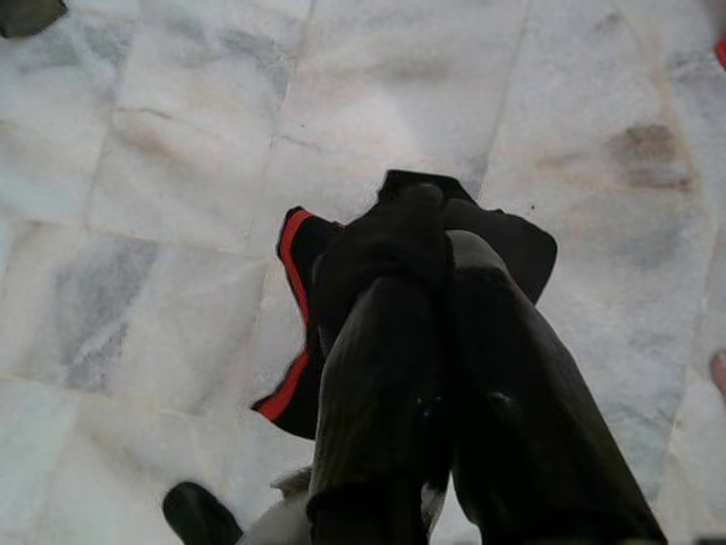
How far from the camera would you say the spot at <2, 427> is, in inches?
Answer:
I'd estimate 28.6 in.
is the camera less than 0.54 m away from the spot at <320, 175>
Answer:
no
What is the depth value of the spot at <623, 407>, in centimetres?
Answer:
I'd say 64.7 cm.
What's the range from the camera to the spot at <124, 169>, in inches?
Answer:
Maybe 29.5 in.
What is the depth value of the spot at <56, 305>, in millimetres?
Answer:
Estimated at 737 mm.
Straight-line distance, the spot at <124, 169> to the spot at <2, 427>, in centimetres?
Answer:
Around 45.2 cm, point to point.
